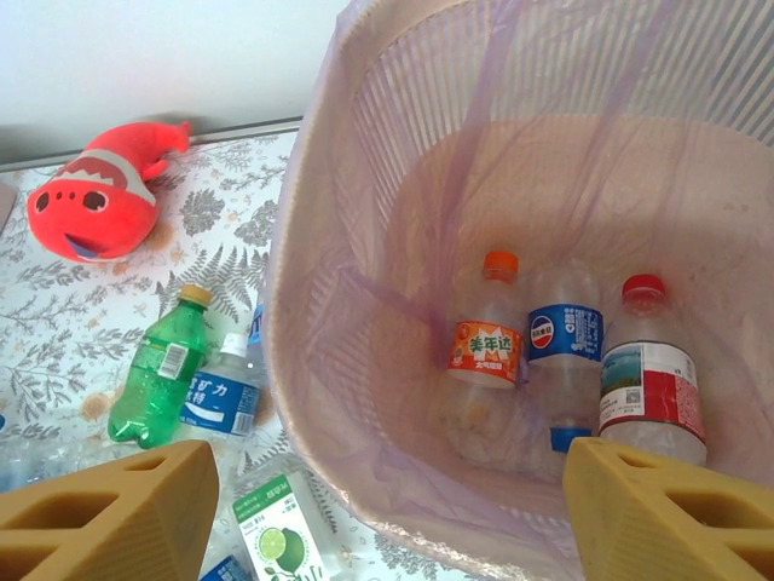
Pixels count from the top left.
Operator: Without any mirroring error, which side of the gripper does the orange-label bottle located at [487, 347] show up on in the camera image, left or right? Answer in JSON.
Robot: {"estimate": "right"}
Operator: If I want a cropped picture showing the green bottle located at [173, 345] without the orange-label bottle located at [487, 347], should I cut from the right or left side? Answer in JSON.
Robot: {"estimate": "right"}
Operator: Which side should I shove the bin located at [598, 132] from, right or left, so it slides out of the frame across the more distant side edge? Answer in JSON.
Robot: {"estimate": "right"}
